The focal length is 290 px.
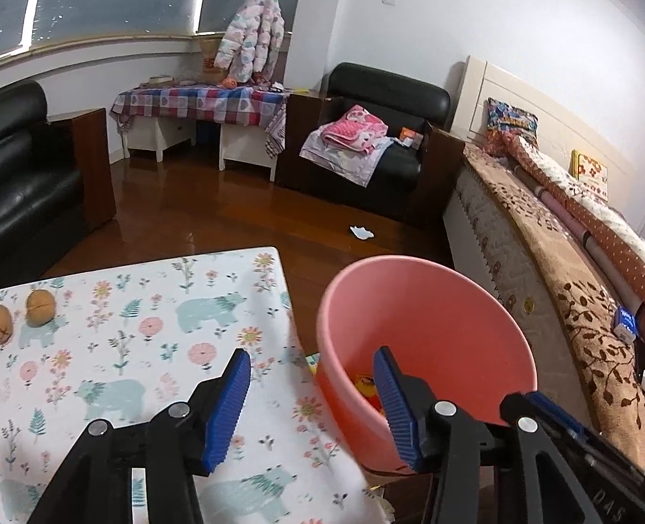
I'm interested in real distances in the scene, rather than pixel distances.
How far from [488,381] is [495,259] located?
2.027 ft

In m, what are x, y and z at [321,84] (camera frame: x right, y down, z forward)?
(-0.002, -1.250, 1.772)

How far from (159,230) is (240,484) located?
4.033 feet

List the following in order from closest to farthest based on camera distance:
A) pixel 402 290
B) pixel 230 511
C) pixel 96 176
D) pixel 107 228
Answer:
pixel 230 511, pixel 402 290, pixel 96 176, pixel 107 228

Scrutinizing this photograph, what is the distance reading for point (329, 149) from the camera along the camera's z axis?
135.6 centimetres

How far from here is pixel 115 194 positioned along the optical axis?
1.322 meters

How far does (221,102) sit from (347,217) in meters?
0.962

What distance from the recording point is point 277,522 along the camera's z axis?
0.412 ft

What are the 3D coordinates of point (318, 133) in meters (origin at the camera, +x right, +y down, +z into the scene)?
(-0.016, -0.645, 1.359)

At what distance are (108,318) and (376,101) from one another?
6.072 feet

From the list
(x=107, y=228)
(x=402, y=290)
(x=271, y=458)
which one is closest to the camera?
(x=271, y=458)

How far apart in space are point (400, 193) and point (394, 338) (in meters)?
1.181

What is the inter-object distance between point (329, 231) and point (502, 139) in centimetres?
116.0

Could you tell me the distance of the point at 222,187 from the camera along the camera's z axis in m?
1.544

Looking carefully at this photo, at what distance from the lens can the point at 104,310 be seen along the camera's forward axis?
0.720 feet

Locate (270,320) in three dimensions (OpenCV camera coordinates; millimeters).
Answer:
(-46, 51, 250)

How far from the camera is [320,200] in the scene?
5.140 ft

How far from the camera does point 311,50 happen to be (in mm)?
1632

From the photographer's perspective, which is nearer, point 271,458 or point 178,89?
point 271,458

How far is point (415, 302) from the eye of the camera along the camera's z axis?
33.6 centimetres

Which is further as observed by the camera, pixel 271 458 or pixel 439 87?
pixel 439 87

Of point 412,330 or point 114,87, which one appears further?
point 114,87

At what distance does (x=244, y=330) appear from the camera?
244 mm
